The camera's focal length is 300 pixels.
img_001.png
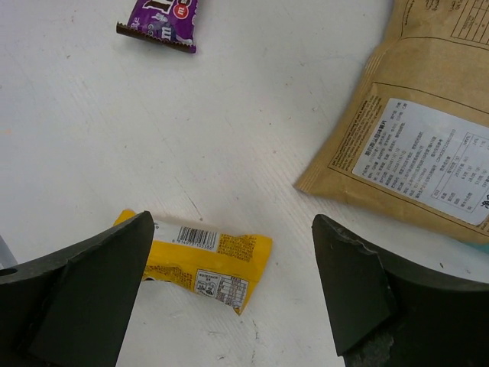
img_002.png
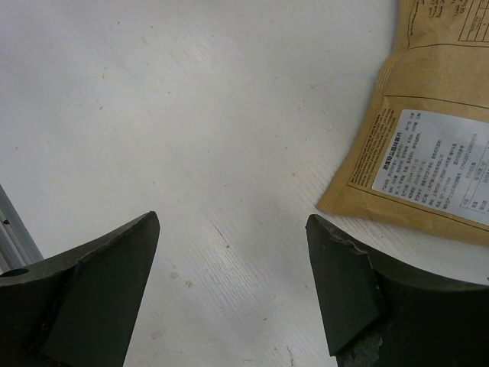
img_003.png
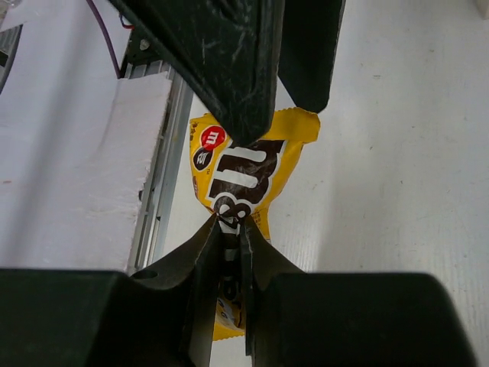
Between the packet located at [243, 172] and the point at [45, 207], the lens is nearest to the packet located at [243, 172].
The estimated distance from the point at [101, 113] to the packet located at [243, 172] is 397 mm.
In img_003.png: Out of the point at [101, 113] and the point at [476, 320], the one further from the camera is the point at [101, 113].
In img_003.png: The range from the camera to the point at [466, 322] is 190 mm.
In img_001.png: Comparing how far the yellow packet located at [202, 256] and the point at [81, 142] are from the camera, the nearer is the yellow packet located at [202, 256].
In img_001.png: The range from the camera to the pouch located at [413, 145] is 200 mm.
